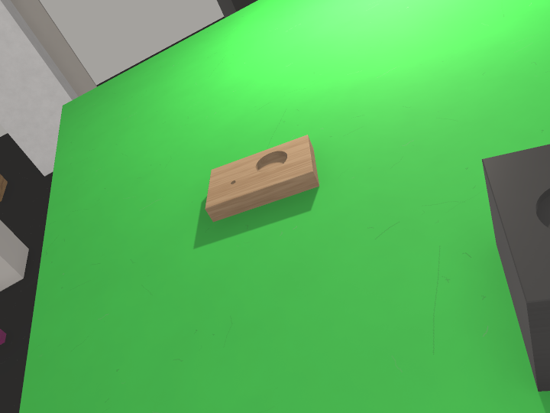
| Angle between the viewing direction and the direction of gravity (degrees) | 56 |
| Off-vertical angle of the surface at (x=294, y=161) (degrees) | 90 |
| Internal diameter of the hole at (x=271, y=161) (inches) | 1.4 |
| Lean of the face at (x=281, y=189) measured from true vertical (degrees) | 0 |
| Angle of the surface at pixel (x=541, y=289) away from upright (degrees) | 90 |
